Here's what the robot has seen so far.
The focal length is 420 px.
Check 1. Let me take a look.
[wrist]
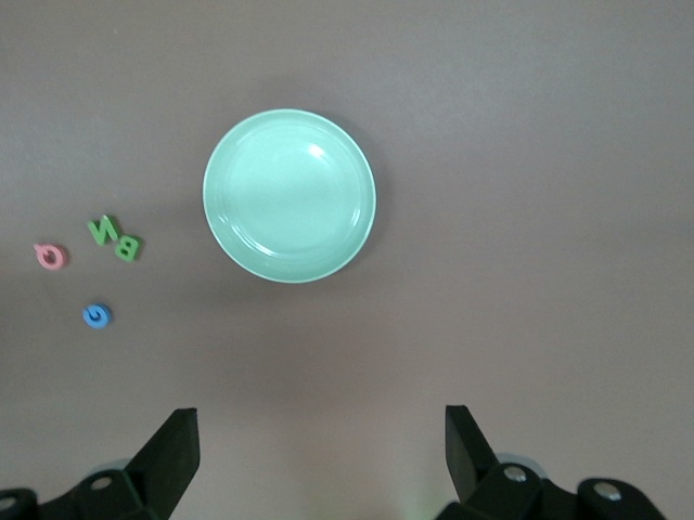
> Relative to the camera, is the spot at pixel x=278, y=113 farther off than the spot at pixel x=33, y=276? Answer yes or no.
No
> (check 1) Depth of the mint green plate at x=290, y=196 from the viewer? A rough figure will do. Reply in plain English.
The mint green plate at x=290, y=196 has a depth from the camera of 50 cm.
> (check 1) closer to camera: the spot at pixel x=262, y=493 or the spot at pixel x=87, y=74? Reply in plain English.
Of the spot at pixel x=262, y=493 and the spot at pixel x=87, y=74, the shallower in depth is the spot at pixel x=87, y=74.
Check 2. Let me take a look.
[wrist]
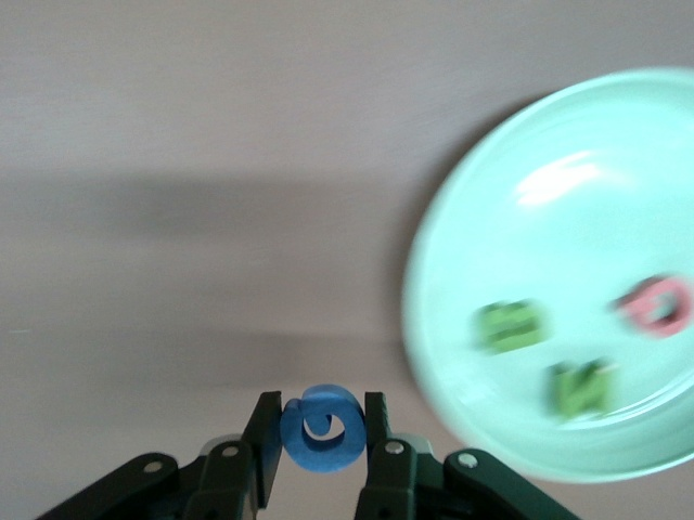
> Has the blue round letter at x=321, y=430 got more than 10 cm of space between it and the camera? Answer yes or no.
Yes
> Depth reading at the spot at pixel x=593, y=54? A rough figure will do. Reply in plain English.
The depth of the spot at pixel x=593, y=54 is 19 cm.
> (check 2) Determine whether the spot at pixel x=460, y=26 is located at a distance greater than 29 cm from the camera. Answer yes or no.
No
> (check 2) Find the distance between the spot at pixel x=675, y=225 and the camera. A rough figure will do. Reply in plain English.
The camera is separated from the spot at pixel x=675, y=225 by 21 cm.
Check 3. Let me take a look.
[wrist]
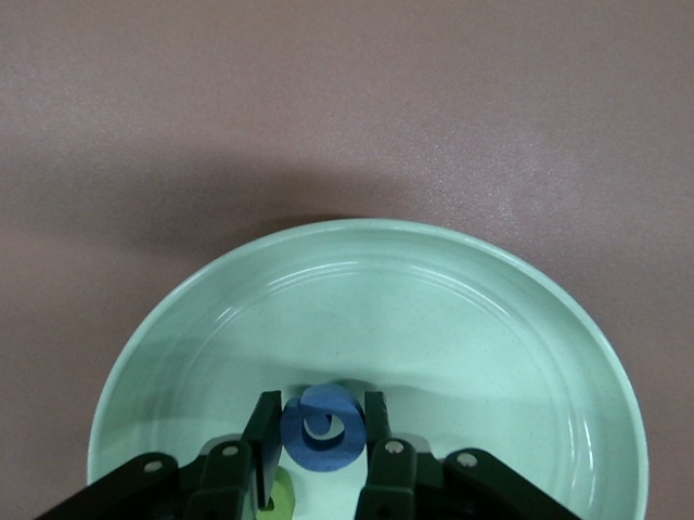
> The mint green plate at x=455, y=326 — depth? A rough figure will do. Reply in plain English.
The mint green plate at x=455, y=326 sits 16 cm from the camera.
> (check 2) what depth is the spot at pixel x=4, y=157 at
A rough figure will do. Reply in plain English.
From the lens, the spot at pixel x=4, y=157 is about 20 cm away.
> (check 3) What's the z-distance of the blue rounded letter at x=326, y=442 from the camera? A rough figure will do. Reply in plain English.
The blue rounded letter at x=326, y=442 lies at roughly 15 cm from the camera.
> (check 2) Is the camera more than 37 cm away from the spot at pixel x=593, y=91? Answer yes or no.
No
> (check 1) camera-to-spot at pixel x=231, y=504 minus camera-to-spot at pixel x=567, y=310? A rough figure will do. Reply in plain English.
How much farther the spot at pixel x=231, y=504 is than the spot at pixel x=567, y=310 from the camera: 10 cm.
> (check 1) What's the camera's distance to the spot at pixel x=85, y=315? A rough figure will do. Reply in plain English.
From where the picture was taken, the spot at pixel x=85, y=315 is about 55 cm away.
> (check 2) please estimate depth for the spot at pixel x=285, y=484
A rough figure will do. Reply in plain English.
The range from the camera to the spot at pixel x=285, y=484 is 24 cm.
